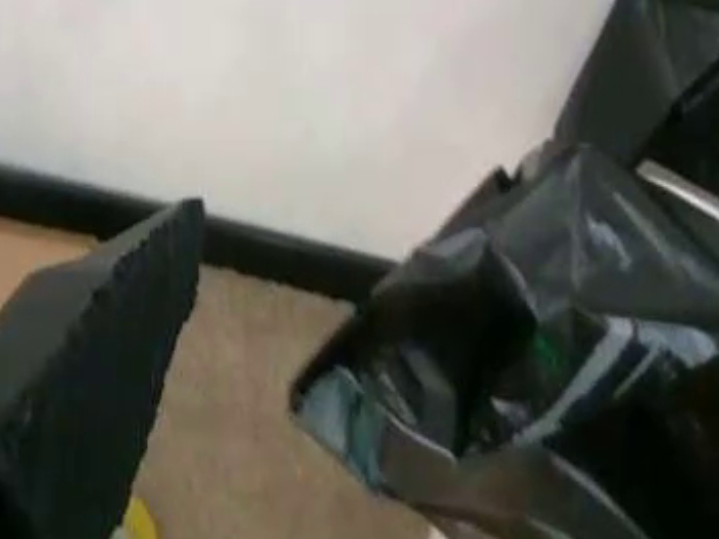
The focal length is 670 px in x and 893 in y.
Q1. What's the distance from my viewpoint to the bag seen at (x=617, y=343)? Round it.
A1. Measured from the camera, the bag seen at (x=617, y=343) is 25 centimetres away.

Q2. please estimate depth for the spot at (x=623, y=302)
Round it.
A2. The estimated depth of the spot at (x=623, y=302) from the camera is 26 centimetres.

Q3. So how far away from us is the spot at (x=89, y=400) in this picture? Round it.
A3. The estimated depth of the spot at (x=89, y=400) from the camera is 9 centimetres.

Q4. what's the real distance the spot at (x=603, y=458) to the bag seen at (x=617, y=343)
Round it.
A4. In the real scene, the spot at (x=603, y=458) and the bag seen at (x=617, y=343) are separated by 4 centimetres, point to point.

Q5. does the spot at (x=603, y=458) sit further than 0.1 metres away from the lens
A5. yes

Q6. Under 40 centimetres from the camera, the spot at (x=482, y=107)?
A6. no

